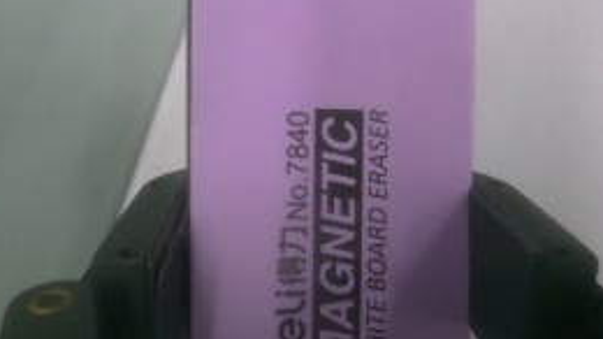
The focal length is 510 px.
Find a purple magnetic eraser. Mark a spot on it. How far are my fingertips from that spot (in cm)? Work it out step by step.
Where the fingertips would meet: at (316, 210), depth ≈ 11.4 cm
Purple magnetic eraser: at (332, 8), depth ≈ 8.2 cm
Ahead = object depth - fingertip depth = 8.2 - 11.4 = -3.2 cm
Right of the fingertips ≈ 0.0 cm
Down from the fingertips ≈ -3.5 cm
Straight-line distance = sqrt(ahead^2 + right^2 + down^2) = sqrt((-3.2)^2 + 0.0^2 + (-3.5)^2) = 4.7 cm
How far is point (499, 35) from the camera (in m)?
0.171
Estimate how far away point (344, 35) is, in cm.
8.2
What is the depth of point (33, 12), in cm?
12.1
